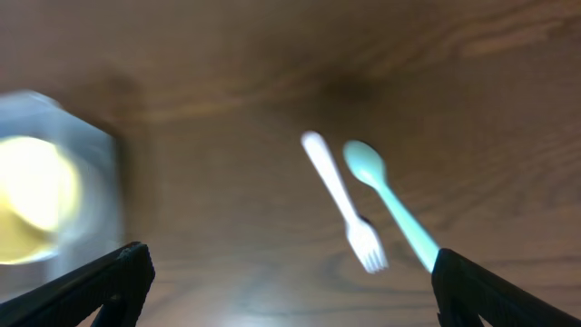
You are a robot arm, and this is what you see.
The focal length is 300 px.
required lateral move for the spoon at [364, 160] - right
remaining stroke from the gripper tips to the fork at [364, 240] - 17 centimetres
the fork at [364, 240] left or right of hand - right
end effector advance needed to reach the spoon at [364, 160] - 21 centimetres
